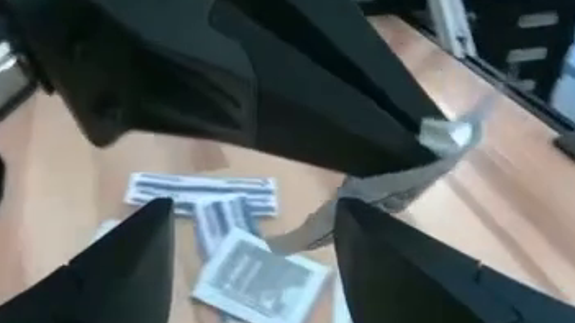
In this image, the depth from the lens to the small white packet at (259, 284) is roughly 269 millimetres.
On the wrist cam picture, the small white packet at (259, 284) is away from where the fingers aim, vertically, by 109 millimetres down.
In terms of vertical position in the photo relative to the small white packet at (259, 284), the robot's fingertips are further up.
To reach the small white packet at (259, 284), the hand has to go right.
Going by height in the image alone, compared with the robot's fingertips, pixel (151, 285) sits lower.
